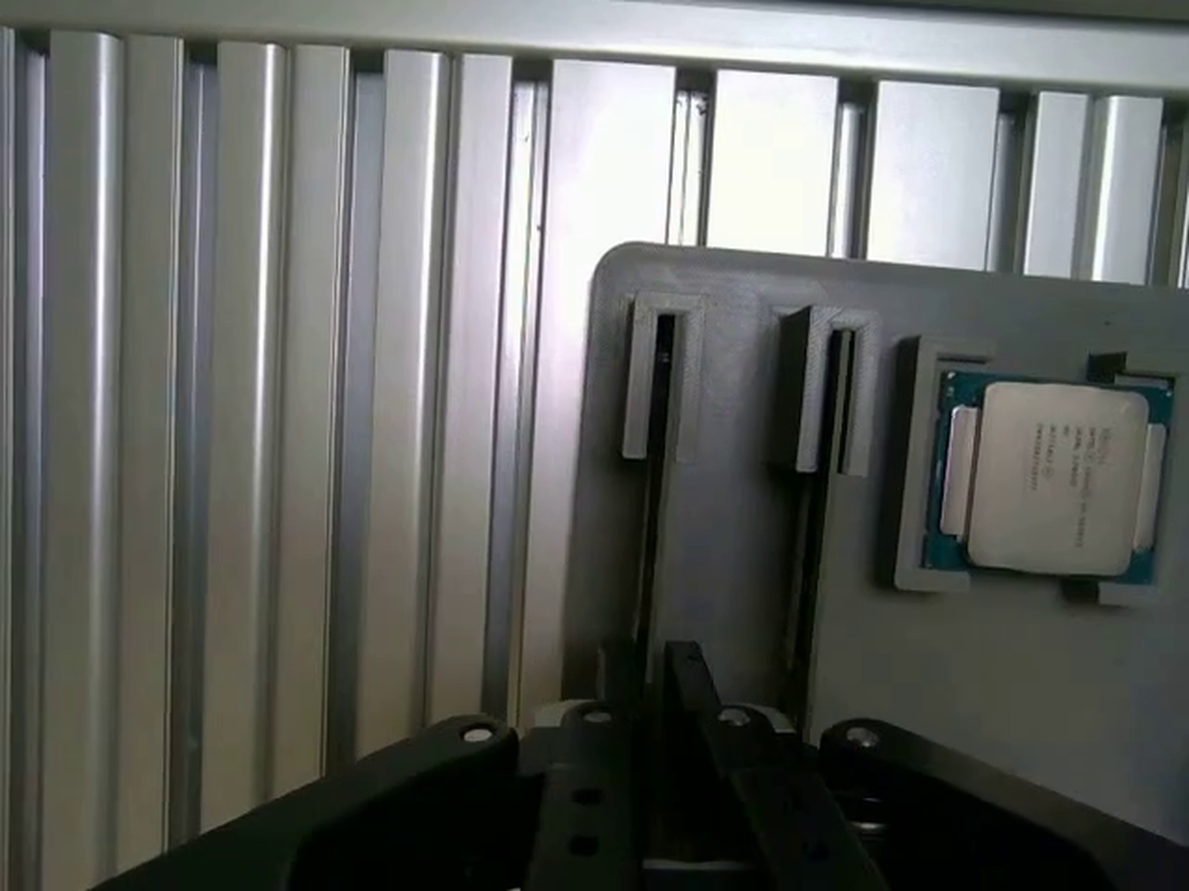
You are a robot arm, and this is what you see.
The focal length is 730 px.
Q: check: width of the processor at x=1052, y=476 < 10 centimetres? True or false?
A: true
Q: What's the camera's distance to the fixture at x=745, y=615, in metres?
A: 0.176
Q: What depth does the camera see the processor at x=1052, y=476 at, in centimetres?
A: 16.1
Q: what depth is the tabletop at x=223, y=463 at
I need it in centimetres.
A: 18.2
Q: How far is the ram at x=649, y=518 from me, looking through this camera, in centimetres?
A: 17.2
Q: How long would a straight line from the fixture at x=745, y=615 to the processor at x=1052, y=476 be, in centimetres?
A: 7.5
